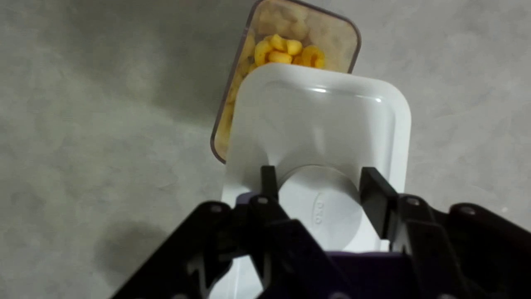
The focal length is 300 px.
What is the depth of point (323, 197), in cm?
17.3
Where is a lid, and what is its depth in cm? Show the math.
Position in the image: (325, 118)
Edges: (229, 144), (405, 173)
Size in pixels = sqrt((405 - 229)^2 + (173 - 144)^2) = 178 px
Real size ≈ 10.7 cm
Distance = focal length * real size / size in pixels = 300 * 10.7 / 178 = 18.0 cm
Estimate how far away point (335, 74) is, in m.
0.176
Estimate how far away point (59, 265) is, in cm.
46.1
